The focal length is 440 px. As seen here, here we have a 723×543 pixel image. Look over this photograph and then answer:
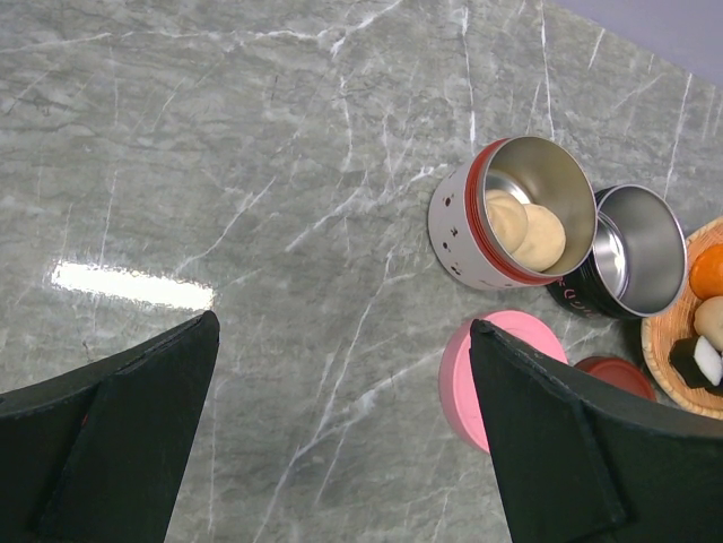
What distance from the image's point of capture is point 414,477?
0.346 meters

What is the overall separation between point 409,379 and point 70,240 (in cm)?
26.2

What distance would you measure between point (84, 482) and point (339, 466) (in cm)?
27.1

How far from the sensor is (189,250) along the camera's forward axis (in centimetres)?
31.0

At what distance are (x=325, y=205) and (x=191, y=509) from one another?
9.22 inches

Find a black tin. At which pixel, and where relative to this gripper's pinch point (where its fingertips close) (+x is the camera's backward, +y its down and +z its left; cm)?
(633,250), offset (-29.0, -4.2, -28.0)

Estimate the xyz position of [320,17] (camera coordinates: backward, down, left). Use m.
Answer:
(-0.373, -0.218, 0.034)

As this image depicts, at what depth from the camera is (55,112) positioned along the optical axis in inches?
11.48

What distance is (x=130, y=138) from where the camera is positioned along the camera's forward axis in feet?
1.004

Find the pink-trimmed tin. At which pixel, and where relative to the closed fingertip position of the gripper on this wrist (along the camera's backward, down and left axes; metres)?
(455, 232), offset (-0.189, -0.050, -0.079)

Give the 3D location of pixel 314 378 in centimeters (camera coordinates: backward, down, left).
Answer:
(-32.9, 7.7, 3.4)

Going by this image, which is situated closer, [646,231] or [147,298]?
[147,298]

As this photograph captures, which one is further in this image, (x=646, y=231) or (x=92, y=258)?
(x=646, y=231)

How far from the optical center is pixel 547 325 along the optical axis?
16.34 inches

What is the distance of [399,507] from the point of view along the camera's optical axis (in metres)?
0.339

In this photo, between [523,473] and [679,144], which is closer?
[523,473]

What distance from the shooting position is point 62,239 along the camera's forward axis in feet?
0.928

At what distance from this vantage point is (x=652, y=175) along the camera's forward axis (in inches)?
19.68

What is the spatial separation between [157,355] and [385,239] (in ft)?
0.896
